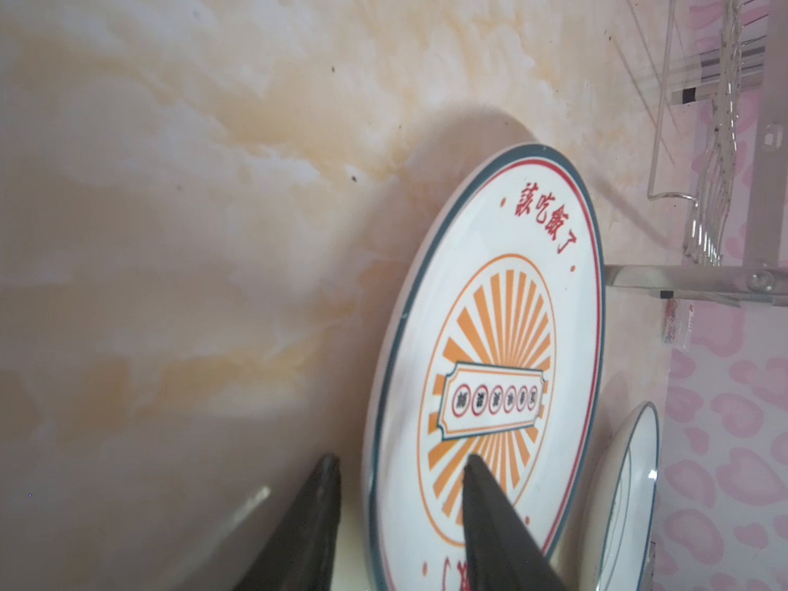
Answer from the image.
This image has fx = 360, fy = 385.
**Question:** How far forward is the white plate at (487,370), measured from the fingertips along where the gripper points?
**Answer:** Approx. 5 cm

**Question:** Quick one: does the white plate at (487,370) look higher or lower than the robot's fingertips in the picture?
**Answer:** Higher

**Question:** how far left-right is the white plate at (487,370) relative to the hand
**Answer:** Right 4 cm

